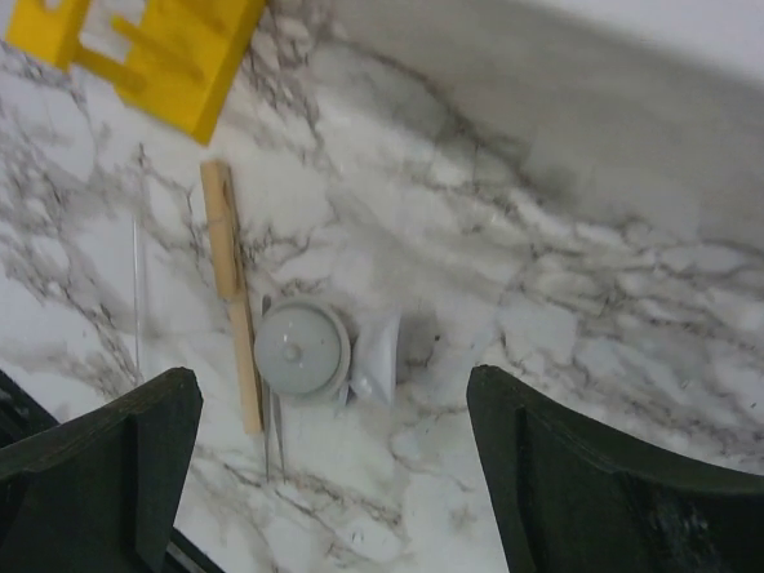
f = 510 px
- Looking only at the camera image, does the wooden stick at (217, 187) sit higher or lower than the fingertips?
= higher
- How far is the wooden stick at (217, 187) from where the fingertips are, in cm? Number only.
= 21.0
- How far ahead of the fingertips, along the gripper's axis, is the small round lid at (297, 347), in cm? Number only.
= 9.4
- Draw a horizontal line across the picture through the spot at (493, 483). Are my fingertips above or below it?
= above
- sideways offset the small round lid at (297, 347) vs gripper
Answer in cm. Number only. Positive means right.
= -2.6
